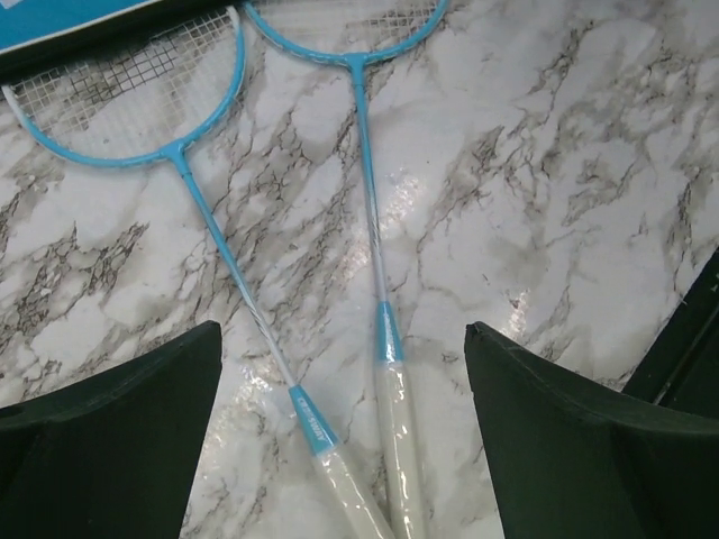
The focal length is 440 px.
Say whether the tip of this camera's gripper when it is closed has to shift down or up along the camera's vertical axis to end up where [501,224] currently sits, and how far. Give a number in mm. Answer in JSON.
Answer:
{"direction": "up", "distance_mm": 61}

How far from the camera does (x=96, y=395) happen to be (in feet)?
0.28

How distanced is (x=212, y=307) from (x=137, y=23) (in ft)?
0.79

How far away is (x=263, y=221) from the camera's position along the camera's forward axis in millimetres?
356

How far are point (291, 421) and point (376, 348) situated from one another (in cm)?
8.5

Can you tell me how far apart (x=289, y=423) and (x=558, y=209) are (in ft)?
0.92

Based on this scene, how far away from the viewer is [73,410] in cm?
7.6

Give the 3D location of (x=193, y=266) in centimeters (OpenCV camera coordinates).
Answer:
(-13.3, -0.6, 34.7)

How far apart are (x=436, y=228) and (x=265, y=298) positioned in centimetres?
14.9

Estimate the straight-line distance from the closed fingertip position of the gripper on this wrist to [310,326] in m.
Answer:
0.20

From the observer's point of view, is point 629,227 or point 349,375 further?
point 629,227

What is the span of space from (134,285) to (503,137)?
1.077 feet

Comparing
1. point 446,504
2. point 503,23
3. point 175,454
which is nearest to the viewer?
point 175,454

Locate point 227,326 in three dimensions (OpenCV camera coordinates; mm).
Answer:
(-105, 40, 340)

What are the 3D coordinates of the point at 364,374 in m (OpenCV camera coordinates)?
(0.002, 0.077, 0.339)

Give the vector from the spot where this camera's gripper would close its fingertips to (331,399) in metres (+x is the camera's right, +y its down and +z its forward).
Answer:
(-0.017, 0.076, 0.186)

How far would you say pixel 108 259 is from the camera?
34.5 centimetres

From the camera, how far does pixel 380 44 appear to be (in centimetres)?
38.7

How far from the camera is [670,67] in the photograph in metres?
0.40

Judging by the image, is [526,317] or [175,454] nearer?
[175,454]

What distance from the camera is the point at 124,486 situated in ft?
0.29

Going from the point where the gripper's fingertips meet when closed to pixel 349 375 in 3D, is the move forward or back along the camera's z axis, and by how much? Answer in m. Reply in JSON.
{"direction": "forward", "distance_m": 0.189}

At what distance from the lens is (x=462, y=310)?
1.152ft

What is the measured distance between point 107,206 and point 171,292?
0.09m

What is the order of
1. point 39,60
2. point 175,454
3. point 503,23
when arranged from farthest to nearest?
1. point 503,23
2. point 39,60
3. point 175,454

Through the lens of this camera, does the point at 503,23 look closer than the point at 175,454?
No

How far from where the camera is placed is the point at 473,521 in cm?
32.5
